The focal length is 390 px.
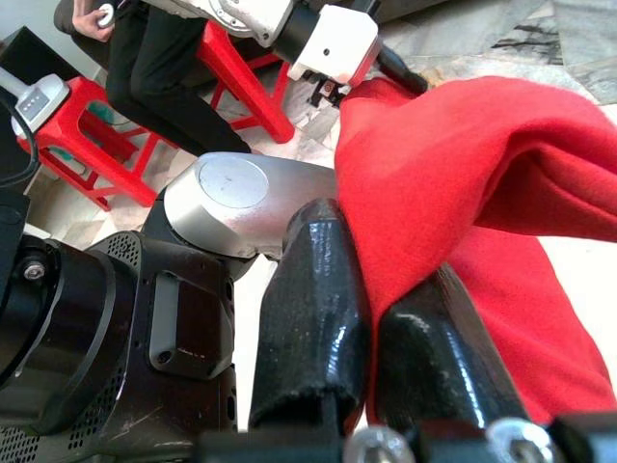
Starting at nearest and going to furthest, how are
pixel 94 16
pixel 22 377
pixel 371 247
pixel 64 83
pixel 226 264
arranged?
1. pixel 371 247
2. pixel 22 377
3. pixel 226 264
4. pixel 94 16
5. pixel 64 83

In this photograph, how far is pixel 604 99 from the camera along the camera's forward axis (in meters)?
0.843

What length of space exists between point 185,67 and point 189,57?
29 mm

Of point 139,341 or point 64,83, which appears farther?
point 64,83

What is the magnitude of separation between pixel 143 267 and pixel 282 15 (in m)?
0.225

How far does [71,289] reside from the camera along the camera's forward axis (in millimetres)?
171

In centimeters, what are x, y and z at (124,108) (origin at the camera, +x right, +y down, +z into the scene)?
(-49.8, -32.1, 104.9)

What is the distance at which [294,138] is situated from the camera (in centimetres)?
122.9

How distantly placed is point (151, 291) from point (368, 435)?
0.176 meters

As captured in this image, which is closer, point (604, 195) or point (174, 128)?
point (604, 195)

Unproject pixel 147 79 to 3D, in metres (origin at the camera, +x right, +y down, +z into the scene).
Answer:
(-0.406, -0.373, 0.978)

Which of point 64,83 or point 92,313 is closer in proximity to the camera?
point 92,313

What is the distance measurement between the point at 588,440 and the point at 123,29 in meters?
1.253

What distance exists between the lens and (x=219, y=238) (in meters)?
0.303

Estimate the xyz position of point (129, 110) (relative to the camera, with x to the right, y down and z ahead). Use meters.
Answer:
(-0.487, -0.317, 1.052)

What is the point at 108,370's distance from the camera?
179 millimetres

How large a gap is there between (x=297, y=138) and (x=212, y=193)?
0.963 meters

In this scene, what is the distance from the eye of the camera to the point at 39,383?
0.543 ft

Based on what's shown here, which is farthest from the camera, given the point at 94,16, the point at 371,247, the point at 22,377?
the point at 94,16

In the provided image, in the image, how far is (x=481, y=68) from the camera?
101.5 cm

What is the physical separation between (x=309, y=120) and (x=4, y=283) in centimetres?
115.5

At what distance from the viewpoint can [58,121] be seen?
126.2 centimetres

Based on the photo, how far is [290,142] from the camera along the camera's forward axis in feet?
4.048
